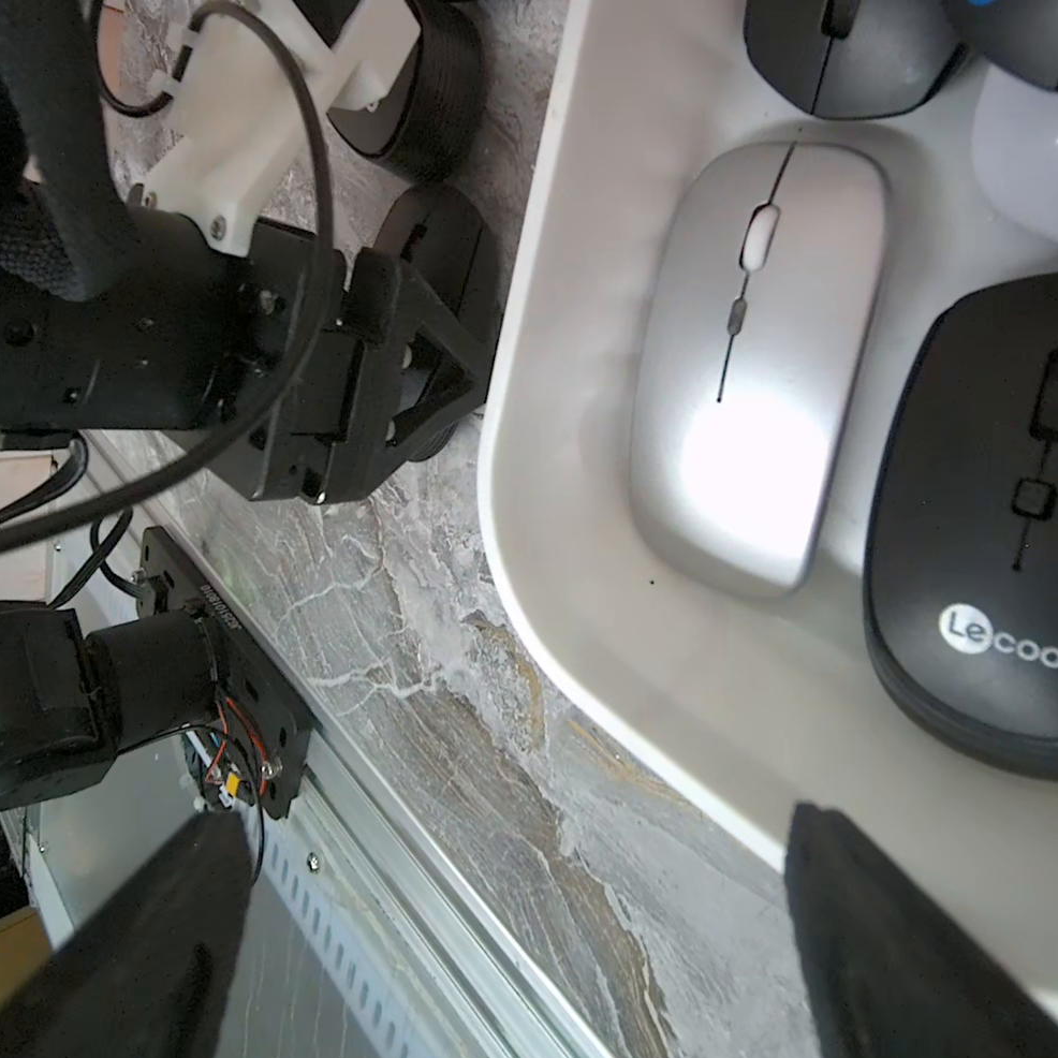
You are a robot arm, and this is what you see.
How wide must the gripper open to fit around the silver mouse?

0.056 meters

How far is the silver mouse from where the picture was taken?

0.171 meters

